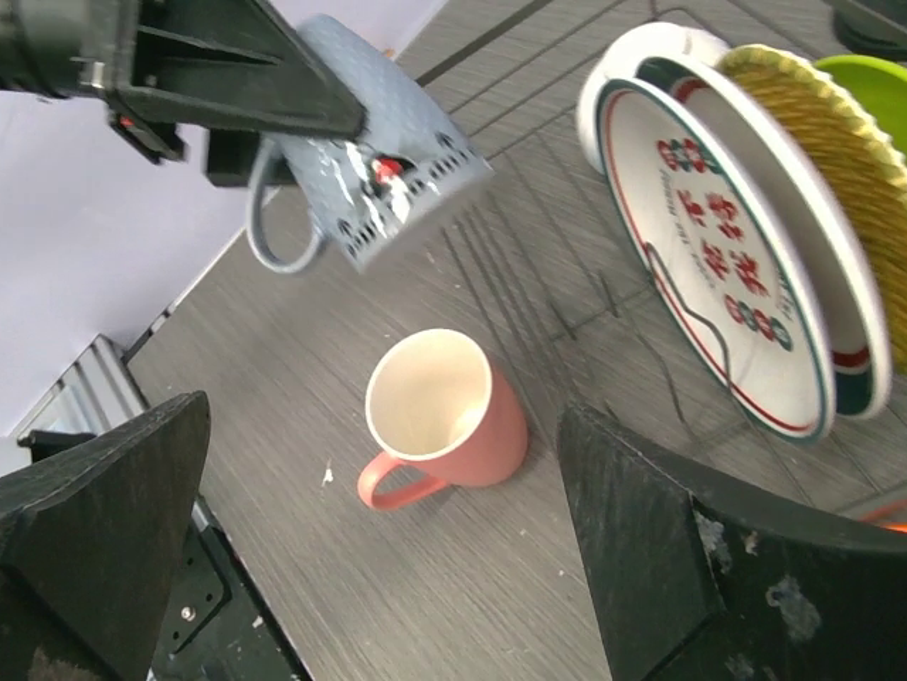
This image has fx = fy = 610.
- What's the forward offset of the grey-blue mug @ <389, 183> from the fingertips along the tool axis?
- around 4.1 in
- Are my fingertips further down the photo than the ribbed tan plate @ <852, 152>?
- yes
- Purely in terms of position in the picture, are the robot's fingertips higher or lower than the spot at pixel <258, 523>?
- higher
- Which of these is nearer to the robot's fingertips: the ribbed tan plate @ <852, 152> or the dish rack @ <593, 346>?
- the ribbed tan plate
